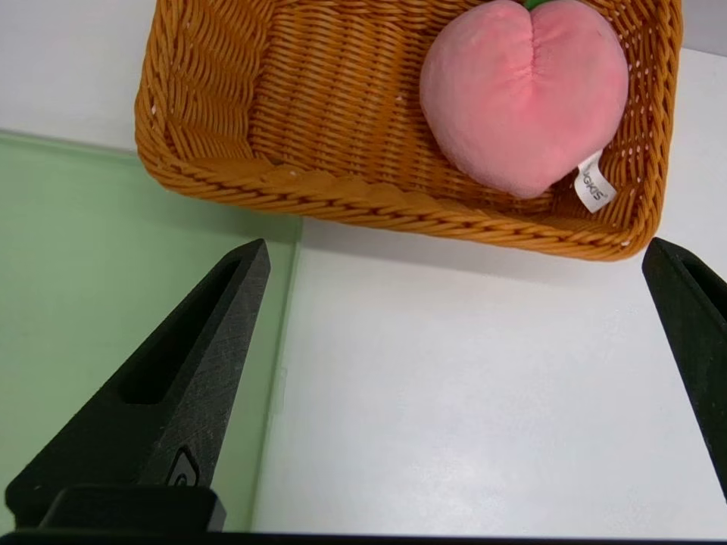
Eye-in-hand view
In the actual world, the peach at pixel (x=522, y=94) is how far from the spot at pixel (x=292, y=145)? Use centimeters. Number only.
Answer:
15.7
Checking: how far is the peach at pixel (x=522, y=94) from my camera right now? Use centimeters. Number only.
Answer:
26.1
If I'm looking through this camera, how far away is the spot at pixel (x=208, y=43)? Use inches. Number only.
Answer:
11.8
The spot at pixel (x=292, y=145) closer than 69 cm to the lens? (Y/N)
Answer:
Y
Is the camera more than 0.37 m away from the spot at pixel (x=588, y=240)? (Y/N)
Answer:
N
